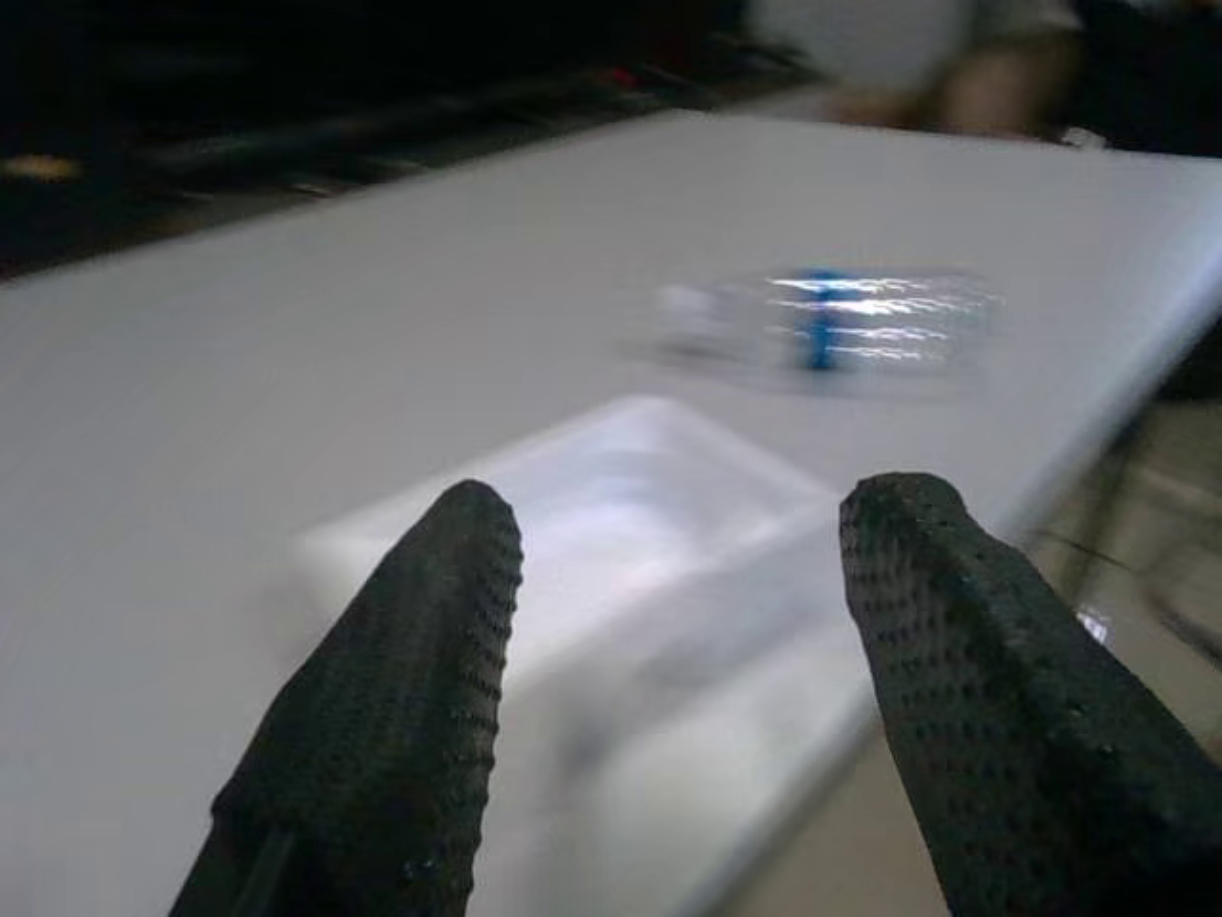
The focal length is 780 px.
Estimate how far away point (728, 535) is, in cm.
30.1
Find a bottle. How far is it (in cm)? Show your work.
Pixel: (816, 319)
Edge pixels: (827, 270), (827, 369)
Size in the image = 369 - 270 = 99 px
Real size ≈ 5.2 cm
Depth = focal length × real size / size in the image = 780 × 5.2 / 99 = 41.0 cm
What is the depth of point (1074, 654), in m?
0.06
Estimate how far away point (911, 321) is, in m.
0.42
